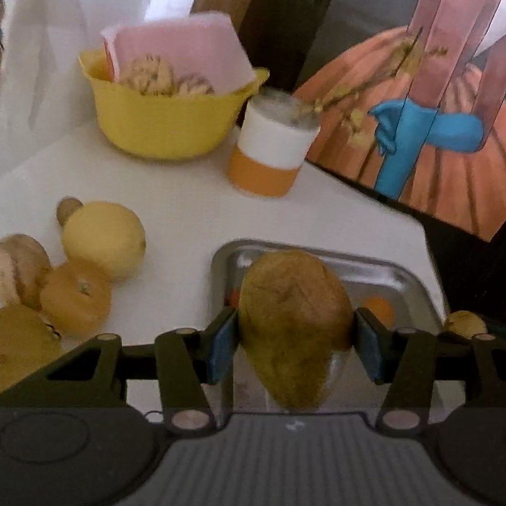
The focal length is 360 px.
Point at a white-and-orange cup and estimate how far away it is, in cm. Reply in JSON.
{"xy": [269, 144], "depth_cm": 36.0}
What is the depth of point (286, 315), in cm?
12.2
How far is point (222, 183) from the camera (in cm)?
39.2
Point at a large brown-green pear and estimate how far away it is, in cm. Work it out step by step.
Location: (295, 324)
Endpoints: (239, 329), (350, 329)
Size in pixels = 350 - 239 = 111 px
True size ≈ 4.1 cm
Depth = focal length * true size / size in pixels = 360 * 4.1 / 111 = 13.3 cm
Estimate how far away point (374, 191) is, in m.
0.779
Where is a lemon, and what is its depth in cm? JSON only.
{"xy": [104, 239], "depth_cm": 20.7}
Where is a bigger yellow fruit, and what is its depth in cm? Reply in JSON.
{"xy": [5, 355], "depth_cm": 12.1}
